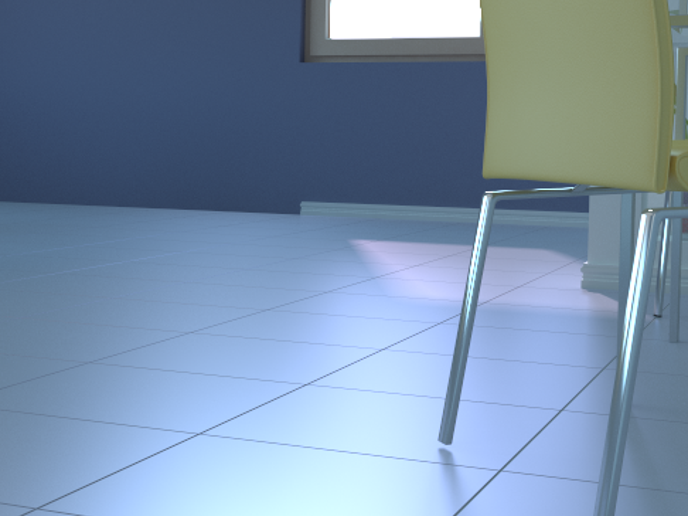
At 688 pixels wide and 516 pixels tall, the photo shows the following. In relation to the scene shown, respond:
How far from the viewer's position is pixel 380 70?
5704 mm

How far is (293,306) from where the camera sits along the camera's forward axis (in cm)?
278

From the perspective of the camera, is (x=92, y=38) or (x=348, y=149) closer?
(x=348, y=149)

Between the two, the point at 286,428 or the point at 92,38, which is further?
the point at 92,38

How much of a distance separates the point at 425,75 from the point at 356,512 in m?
4.49

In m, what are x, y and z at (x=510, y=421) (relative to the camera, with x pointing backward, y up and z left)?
(-1.71, -0.22, -0.22)

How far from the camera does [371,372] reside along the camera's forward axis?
2038mm

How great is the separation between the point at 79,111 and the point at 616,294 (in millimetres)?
3839

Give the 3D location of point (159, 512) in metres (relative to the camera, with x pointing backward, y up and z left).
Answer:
(-1.27, -0.25, 0.19)

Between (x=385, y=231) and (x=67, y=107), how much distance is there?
2.17 metres

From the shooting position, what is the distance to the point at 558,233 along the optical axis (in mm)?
5072

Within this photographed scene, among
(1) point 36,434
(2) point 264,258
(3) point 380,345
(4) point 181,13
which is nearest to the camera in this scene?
(1) point 36,434

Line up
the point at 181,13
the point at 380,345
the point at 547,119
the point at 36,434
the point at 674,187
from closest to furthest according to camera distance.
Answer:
the point at 674,187
the point at 547,119
the point at 36,434
the point at 380,345
the point at 181,13

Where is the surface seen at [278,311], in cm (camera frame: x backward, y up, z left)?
(-270, -11, 14)

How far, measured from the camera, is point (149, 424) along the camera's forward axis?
64.6 inches

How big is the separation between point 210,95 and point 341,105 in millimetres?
684

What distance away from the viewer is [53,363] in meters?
2.05

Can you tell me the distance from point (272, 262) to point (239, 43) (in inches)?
98.0

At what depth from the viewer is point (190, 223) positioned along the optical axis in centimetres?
523

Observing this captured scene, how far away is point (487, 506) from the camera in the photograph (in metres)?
1.32

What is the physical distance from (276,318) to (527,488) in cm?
126

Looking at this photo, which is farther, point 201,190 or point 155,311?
point 201,190

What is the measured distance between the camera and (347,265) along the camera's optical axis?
3662 mm
